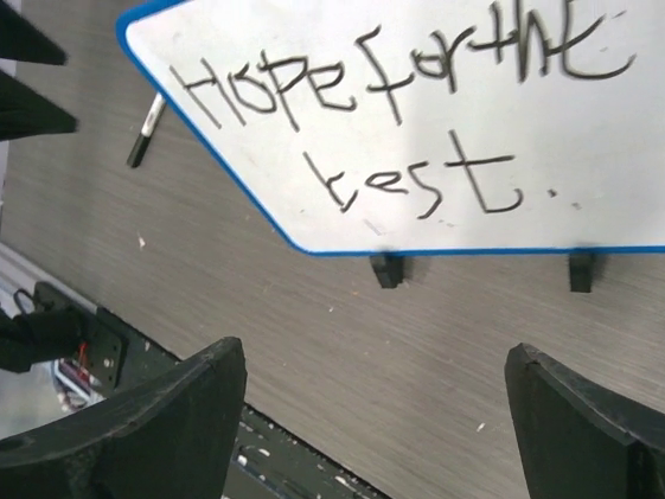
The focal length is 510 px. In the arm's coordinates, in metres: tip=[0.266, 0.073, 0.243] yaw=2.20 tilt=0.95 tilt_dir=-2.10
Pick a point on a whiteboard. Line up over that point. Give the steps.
Whiteboard: at (441, 127)
Going straight down, the gripper lands at: (546, 306)
Gap right in the image ≈ -0.031 m
Gap up in the image ≈ 0.100 m
Image right, in the arm's axes = (cos(yaw), sin(yaw)) = (cos(2.20), sin(2.20)) = (-0.589, 0.808)
Image up, in the arm's axes = (-sin(yaw), cos(yaw)) = (-0.808, -0.589)
Move = gap right × image right + gap up × image up = -0.031 × (-0.589, 0.808) + 0.100 × (-0.808, -0.589) = (-0.063, -0.084) m
Goal = tip + move = (0.266, 0.073) + (-0.063, -0.084) = (0.203, -0.011) m
Distance to move = √((-0.063)² + (-0.084)²) = 0.105 m
Already lined up (within 0.02 m)? 0.105 ≥ 0.02, so no
